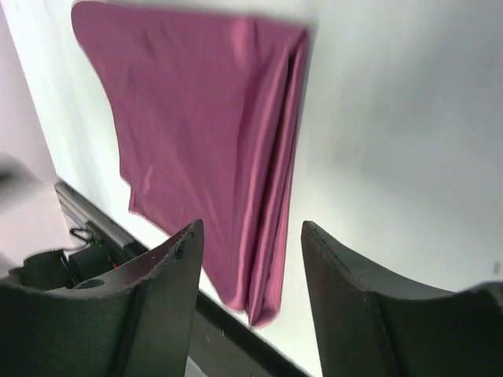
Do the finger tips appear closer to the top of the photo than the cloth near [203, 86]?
no

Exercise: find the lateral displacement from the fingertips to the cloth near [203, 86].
4.0 cm left

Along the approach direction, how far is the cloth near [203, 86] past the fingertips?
13.4 cm

